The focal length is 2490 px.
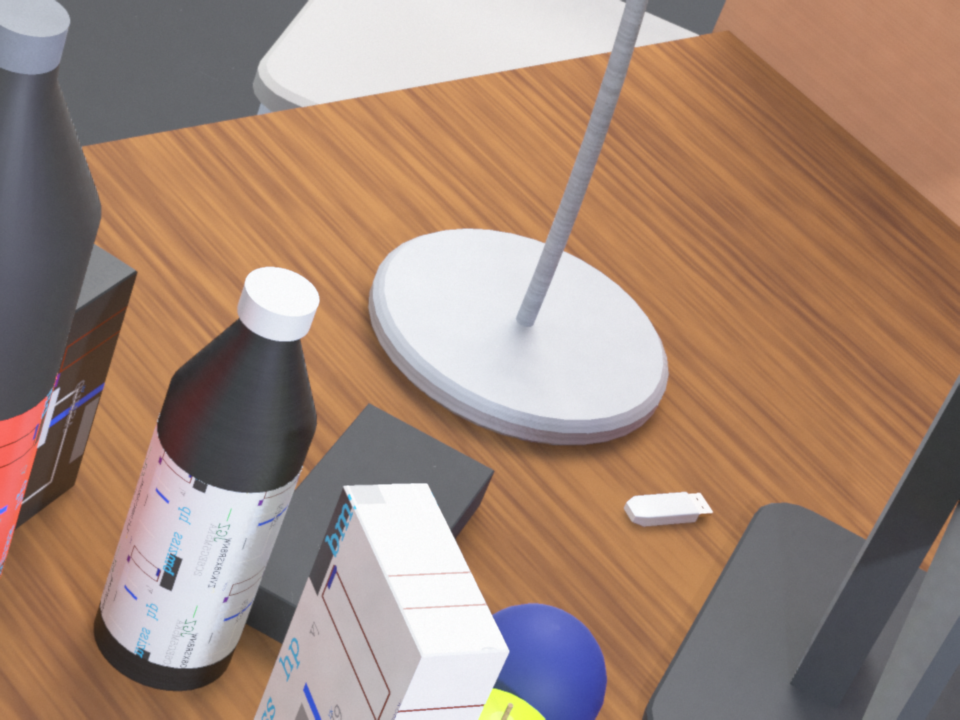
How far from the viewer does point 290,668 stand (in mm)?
999

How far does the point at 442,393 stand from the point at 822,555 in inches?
8.37

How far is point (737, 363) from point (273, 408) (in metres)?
0.474

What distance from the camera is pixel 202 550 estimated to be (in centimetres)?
102.5

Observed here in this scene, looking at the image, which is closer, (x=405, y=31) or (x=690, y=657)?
(x=690, y=657)

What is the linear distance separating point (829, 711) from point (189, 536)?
0.344 m

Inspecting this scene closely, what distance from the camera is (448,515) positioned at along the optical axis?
3.892 feet

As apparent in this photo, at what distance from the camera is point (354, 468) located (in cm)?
119.1

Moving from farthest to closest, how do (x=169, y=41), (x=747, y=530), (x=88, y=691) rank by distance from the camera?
(x=169, y=41) → (x=747, y=530) → (x=88, y=691)

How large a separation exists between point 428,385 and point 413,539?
0.347 meters

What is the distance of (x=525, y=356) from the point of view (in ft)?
4.322

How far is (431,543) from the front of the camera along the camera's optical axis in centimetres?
94.3

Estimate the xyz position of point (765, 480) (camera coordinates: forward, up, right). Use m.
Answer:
(1.331, -0.065, 0.153)

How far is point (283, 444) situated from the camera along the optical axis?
1001 mm

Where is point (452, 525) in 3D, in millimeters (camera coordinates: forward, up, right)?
(1181, -79, -13)

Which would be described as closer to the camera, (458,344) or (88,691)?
(88,691)

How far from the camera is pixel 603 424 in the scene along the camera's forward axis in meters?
1.297

